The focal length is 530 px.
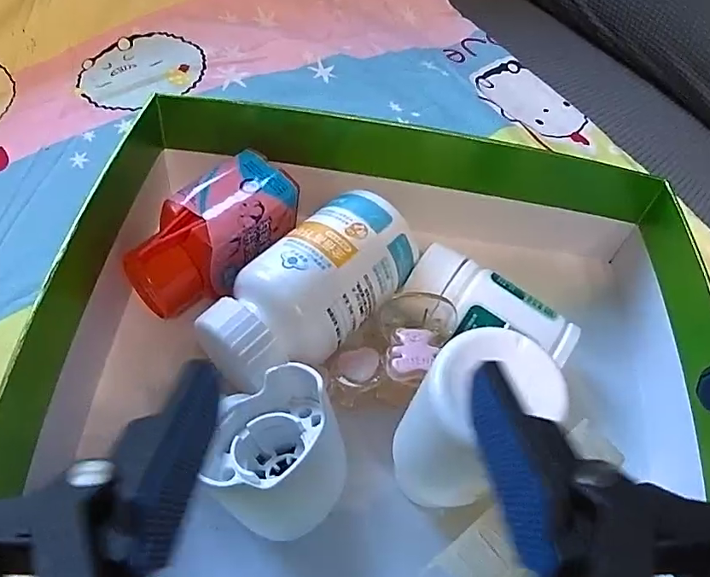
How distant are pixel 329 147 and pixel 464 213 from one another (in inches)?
3.18

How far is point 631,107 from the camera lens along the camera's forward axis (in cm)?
47.8

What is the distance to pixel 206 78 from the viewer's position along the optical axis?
0.347m

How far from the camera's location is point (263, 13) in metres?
0.403

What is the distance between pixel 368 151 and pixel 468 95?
19.5 cm

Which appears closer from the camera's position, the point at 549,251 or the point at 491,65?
the point at 549,251

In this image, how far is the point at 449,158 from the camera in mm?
245

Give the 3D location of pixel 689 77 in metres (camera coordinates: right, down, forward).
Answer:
(0.389, -0.235, 0.480)

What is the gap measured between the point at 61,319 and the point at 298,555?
0.127 meters

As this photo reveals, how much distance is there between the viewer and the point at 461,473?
0.156 metres

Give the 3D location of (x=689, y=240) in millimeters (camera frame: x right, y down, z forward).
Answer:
(163, -20, 217)

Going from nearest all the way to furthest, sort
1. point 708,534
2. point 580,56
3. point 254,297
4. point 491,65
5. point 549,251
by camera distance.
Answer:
point 708,534
point 254,297
point 549,251
point 491,65
point 580,56

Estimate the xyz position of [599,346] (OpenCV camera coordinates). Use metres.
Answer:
(0.132, 0.034, 0.262)

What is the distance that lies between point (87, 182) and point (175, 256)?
122 mm

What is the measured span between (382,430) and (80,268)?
14.2 centimetres

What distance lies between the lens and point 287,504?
0.163 meters

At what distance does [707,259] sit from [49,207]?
454mm

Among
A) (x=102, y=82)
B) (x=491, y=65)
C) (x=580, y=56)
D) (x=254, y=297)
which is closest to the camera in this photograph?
(x=254, y=297)

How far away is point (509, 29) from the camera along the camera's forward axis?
541mm

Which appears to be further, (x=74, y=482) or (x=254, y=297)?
(x=254, y=297)

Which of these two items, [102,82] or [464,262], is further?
[102,82]

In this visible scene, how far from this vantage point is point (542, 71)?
48.5 cm

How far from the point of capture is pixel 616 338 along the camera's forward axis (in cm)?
26.5
